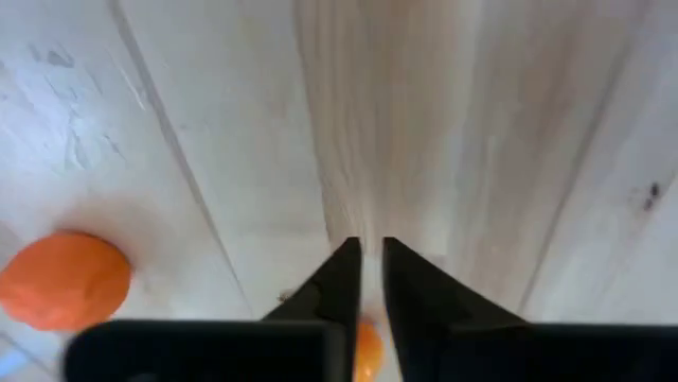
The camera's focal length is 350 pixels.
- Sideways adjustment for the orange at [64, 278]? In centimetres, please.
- left 11 cm
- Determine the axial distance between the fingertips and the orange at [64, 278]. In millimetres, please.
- 12 mm
